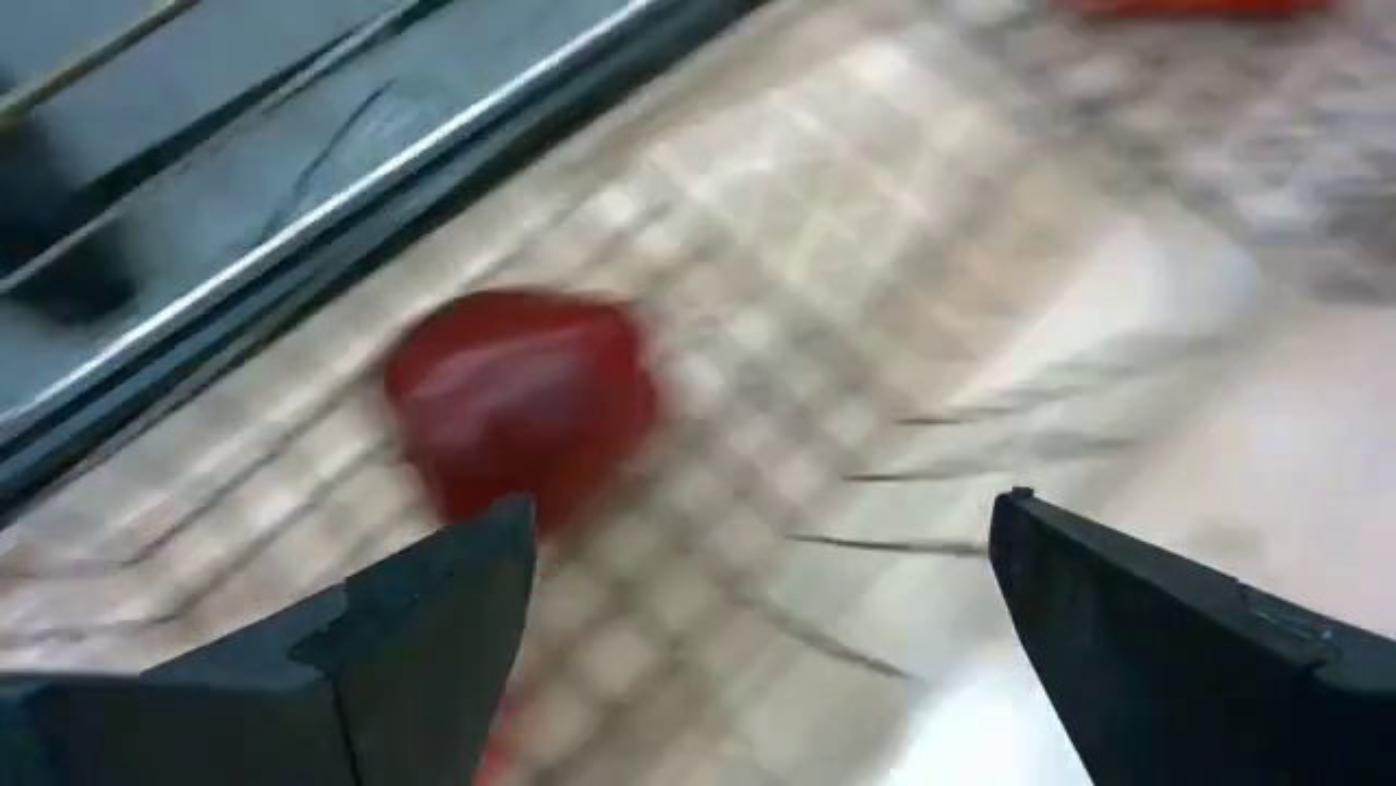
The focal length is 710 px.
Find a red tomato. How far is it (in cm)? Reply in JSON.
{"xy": [520, 389], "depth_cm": 19.0}
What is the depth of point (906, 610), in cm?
23.5
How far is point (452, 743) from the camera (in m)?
0.080
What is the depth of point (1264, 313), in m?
0.266
